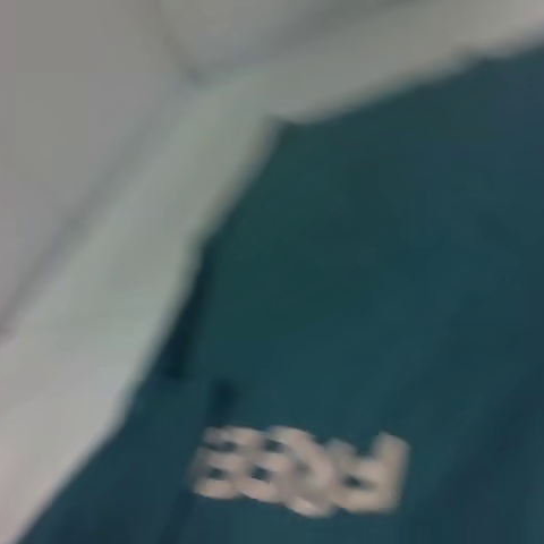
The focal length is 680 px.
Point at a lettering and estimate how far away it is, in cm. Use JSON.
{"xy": [302, 467], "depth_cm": 43.1}
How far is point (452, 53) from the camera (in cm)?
68.5
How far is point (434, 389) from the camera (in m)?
0.41
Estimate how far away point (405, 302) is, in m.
0.47
